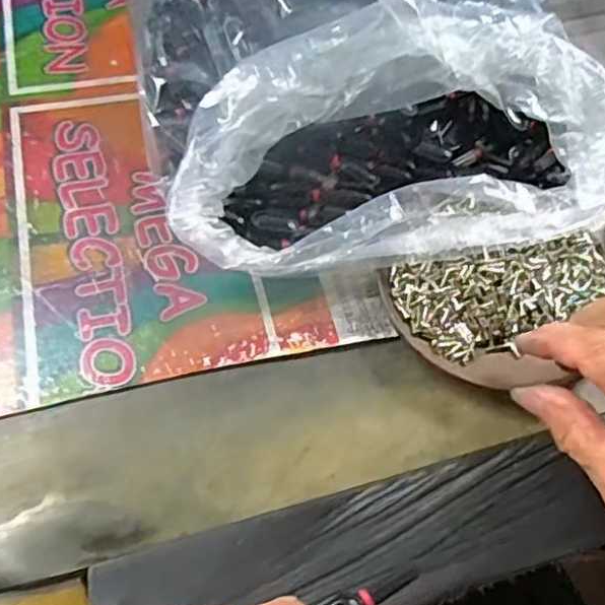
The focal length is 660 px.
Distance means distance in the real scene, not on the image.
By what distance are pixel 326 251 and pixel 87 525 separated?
0.496 ft

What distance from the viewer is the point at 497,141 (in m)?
0.36

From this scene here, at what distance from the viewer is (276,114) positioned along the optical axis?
0.31 metres

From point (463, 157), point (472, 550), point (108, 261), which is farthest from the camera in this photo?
point (463, 157)

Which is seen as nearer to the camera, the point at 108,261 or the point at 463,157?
the point at 108,261

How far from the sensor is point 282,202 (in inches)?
13.10

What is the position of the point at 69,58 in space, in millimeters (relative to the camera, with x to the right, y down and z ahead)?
(-133, -139, 394)

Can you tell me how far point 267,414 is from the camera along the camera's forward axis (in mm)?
283

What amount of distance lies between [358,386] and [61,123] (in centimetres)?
21.7

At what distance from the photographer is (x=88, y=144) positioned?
1.179ft

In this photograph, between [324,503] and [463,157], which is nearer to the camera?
[324,503]

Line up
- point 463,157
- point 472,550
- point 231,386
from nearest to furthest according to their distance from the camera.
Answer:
point 472,550 → point 231,386 → point 463,157

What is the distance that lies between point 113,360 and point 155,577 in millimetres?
96

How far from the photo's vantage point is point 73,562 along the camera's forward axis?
24.4 centimetres

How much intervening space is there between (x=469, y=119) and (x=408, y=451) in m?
0.19

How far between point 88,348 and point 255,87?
135 mm

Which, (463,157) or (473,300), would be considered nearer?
(473,300)

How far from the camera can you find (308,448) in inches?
10.88

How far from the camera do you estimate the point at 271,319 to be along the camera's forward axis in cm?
30.7

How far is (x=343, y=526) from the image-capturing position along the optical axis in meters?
0.25

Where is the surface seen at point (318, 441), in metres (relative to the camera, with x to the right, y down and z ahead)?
(0.008, 0.060, 0.278)

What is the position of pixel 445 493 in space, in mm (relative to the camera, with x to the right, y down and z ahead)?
(58, 78, 259)

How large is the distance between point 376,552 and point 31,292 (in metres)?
0.19
